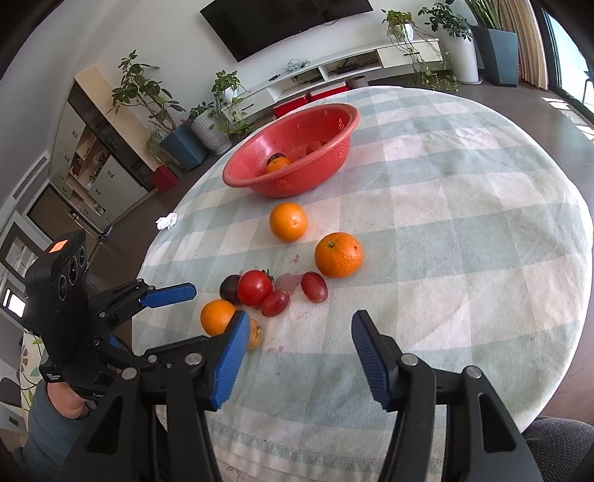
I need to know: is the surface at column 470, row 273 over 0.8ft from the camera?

Nope

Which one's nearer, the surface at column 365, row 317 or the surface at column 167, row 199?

The surface at column 365, row 317

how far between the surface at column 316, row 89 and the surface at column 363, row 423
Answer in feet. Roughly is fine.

Approximately 7ft

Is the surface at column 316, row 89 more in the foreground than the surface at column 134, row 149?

Yep

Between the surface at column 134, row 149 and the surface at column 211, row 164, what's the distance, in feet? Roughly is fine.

Approximately 4ft

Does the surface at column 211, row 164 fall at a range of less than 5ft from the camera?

Nope

